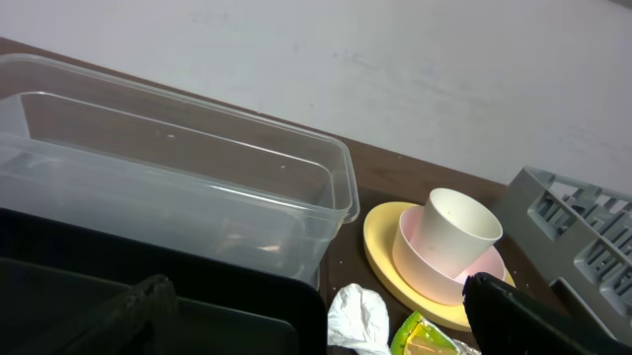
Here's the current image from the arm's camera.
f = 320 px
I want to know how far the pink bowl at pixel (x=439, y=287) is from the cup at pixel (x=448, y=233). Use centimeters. My estimate is 5.3 cm.
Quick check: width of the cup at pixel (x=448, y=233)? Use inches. roughly 2.7 in
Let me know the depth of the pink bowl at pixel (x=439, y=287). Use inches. I'd say 11.9 in.
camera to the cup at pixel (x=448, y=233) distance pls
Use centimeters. The cup at pixel (x=448, y=233) sits about 29.8 cm away.
